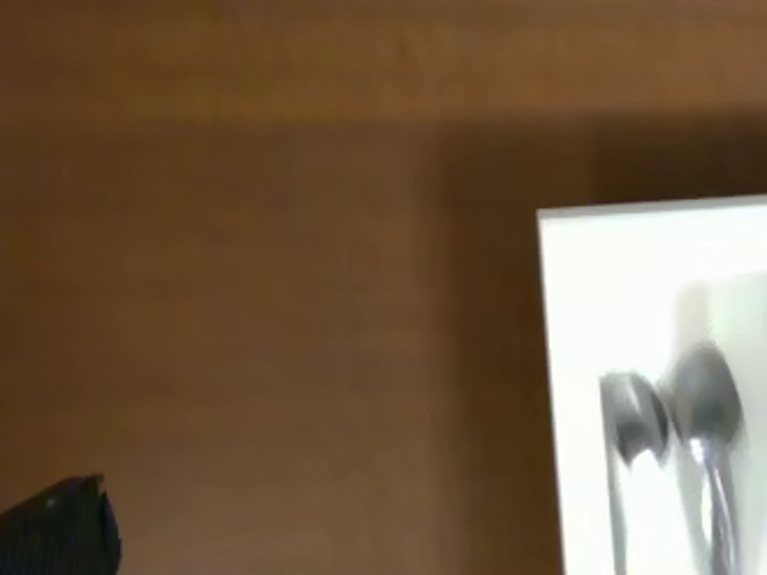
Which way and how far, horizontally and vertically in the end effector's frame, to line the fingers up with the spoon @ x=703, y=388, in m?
0.098 meters to the right; 0.126 meters down
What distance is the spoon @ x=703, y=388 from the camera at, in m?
about 0.326 meters
